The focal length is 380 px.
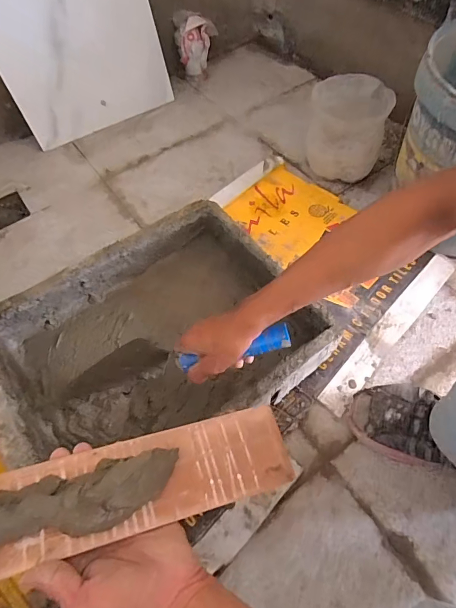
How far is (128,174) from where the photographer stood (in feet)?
3.03

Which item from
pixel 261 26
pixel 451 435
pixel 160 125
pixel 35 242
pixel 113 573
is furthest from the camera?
pixel 261 26

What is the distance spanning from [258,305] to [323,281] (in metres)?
0.08

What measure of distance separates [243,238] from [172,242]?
14.1 cm

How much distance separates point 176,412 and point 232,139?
73.7cm

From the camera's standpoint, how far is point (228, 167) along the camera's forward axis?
942 millimetres

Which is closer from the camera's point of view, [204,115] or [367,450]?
[367,450]

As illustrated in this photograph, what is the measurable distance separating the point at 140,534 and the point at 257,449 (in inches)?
5.08

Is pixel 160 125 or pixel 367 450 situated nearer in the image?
pixel 367 450

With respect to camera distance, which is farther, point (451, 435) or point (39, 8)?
point (39, 8)

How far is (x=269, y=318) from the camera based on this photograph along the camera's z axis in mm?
446

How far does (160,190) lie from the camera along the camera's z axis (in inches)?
33.95

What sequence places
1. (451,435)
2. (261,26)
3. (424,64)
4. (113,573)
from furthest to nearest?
(261,26)
(424,64)
(451,435)
(113,573)

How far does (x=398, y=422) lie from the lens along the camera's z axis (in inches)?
21.62

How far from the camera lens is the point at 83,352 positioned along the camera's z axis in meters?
0.66

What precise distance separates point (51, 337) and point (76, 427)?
0.20 m

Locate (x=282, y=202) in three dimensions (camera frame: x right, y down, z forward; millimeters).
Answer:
(124, -232, 845)

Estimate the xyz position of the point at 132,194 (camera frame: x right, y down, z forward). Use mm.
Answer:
(-228, -263, 893)

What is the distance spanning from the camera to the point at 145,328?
67.5cm

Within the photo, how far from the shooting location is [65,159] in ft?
3.26

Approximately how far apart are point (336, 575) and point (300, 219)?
62.3 cm

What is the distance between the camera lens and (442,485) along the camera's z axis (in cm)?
54.5

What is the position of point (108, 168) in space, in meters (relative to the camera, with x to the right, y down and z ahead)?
(-0.304, -0.346, 0.953)
